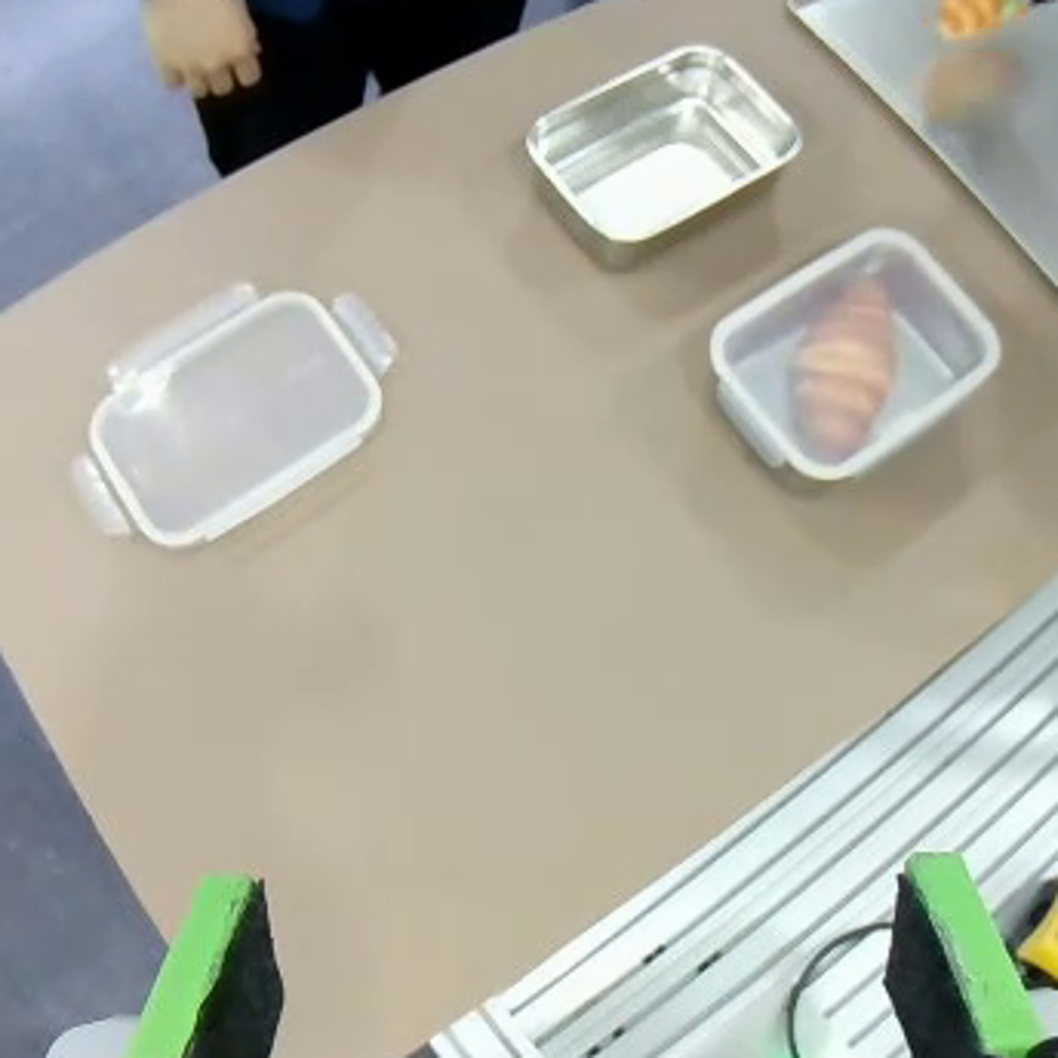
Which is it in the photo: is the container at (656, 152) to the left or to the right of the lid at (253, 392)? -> Right
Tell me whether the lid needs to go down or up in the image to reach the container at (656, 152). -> Up
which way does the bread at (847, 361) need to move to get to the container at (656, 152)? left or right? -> Left
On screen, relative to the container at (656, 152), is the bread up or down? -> Down
